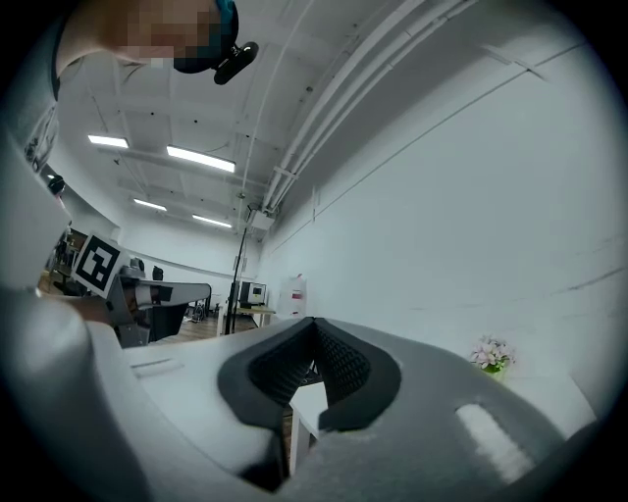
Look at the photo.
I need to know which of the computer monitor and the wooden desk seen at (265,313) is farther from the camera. the computer monitor
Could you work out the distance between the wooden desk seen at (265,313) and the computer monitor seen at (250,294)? 0.689 m
